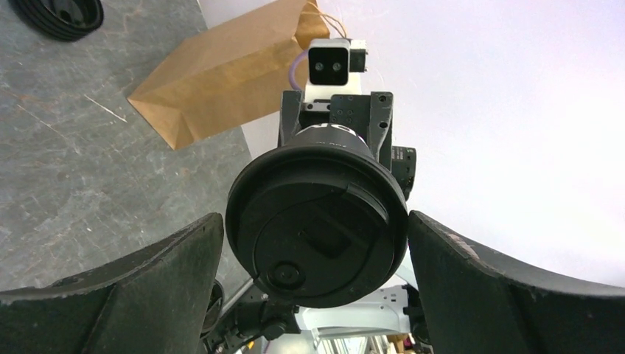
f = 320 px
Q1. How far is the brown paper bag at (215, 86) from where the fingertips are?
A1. 433mm.

